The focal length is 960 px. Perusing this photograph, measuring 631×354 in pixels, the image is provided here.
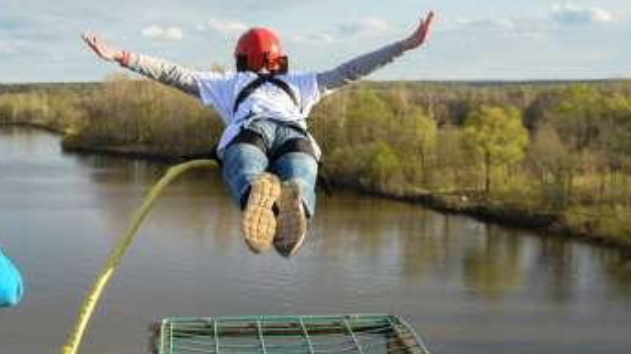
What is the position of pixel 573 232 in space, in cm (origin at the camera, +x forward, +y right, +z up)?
(4231, 1088, -232)

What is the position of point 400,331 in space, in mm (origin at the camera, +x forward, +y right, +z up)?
(2774, 238, -435)

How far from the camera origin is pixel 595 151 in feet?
170

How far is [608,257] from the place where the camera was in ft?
124

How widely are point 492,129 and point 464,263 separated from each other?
2067 centimetres

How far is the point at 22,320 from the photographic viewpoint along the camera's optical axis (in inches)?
962

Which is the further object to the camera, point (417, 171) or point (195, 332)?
point (417, 171)

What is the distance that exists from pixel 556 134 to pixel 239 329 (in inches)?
2060

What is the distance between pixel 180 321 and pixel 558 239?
133ft

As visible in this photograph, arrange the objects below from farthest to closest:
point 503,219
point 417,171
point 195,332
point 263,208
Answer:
1. point 417,171
2. point 503,219
3. point 263,208
4. point 195,332

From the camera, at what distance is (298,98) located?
4630 millimetres

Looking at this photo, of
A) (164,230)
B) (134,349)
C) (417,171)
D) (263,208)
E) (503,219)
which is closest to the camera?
(263,208)

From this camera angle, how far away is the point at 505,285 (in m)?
31.7

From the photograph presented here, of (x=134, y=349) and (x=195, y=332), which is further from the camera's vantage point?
(x=134, y=349)

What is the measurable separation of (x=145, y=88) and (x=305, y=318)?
6887cm

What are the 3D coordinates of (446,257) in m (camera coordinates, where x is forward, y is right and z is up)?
(35.54, 4.70, -2.91)

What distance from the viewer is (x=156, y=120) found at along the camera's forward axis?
67591 mm

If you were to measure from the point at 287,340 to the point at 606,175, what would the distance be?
47598 millimetres

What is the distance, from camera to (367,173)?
179ft

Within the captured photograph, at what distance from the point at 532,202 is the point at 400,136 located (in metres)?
11.2

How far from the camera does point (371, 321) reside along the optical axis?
117 inches

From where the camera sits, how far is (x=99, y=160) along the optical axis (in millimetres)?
68568

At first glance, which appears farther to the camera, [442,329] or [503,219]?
[503,219]
